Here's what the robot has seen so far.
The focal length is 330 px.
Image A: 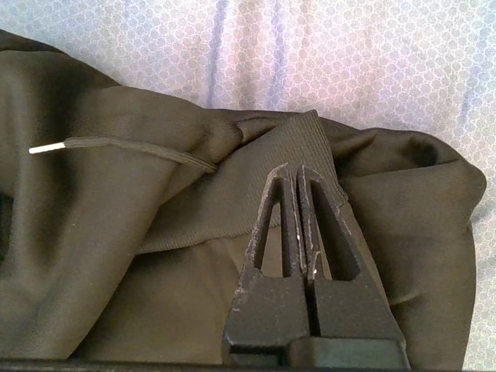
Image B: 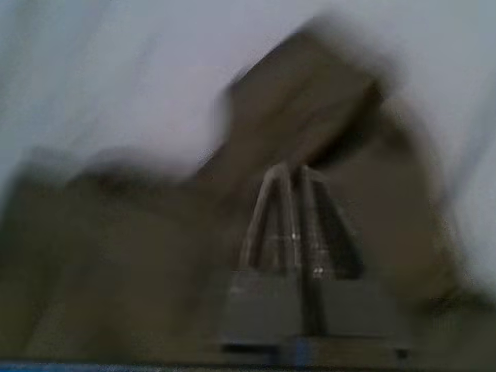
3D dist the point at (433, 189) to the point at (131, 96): 32.1cm.
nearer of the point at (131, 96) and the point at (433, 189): The point at (433, 189).
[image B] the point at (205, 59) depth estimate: 36.2cm.
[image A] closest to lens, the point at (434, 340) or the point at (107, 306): The point at (434, 340).
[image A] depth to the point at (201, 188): 21.4cm.
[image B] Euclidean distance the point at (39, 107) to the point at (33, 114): 0.9cm.
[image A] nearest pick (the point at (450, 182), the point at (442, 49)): The point at (450, 182).
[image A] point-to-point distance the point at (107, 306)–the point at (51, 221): 6.3cm.
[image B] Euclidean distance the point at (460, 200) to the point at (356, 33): 20.3cm.
